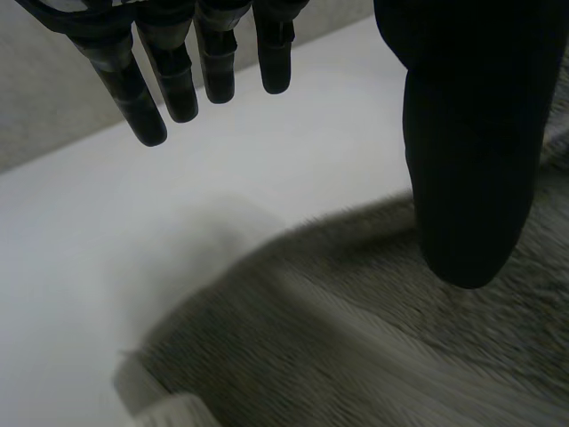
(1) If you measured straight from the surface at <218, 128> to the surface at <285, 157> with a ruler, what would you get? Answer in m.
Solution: That's roughly 0.140 meters.
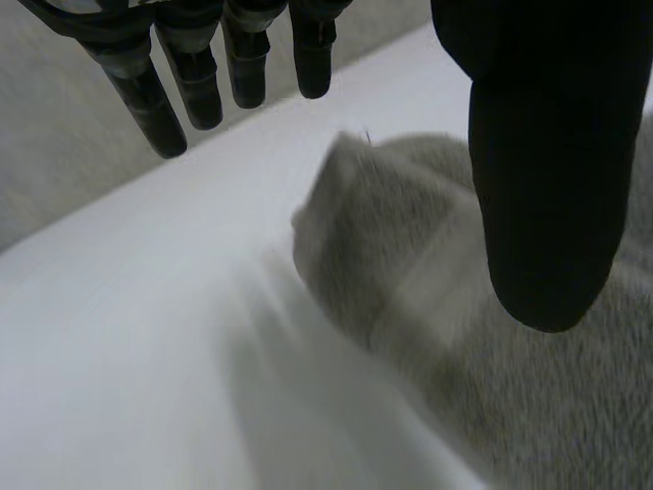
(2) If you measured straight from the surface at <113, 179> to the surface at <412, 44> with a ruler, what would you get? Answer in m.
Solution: That's roughly 0.523 meters.
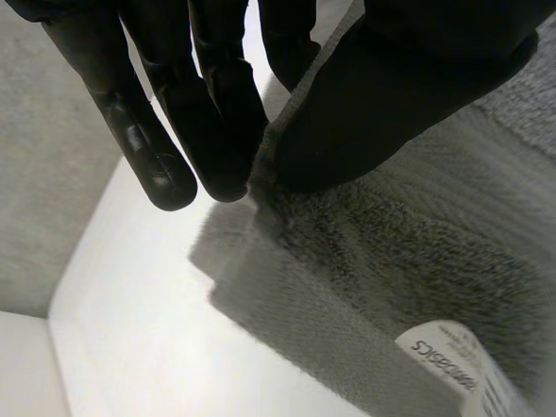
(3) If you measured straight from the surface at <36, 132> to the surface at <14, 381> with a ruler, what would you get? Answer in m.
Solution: That's roughly 0.370 meters.
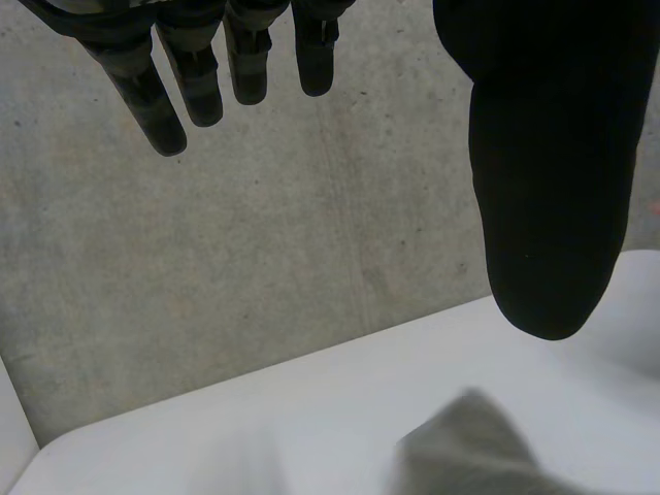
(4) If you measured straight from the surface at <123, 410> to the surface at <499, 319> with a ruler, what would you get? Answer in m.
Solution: That's roughly 0.656 meters.
